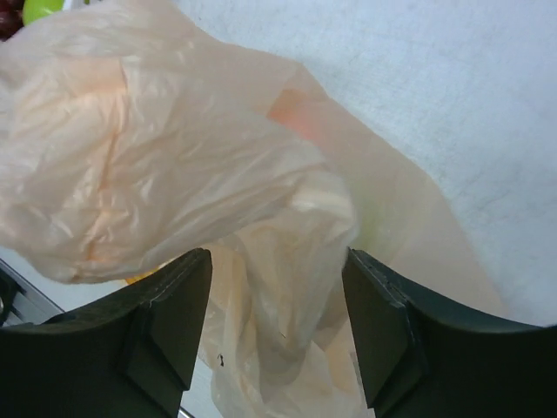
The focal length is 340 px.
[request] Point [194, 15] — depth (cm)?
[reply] 36.6 cm
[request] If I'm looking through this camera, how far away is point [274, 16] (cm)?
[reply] 33.2 cm
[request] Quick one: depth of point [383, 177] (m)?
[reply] 0.286 m
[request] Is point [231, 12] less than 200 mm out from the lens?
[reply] No
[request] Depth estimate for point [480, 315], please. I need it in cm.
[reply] 7.4 cm
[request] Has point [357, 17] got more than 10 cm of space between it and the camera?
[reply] Yes
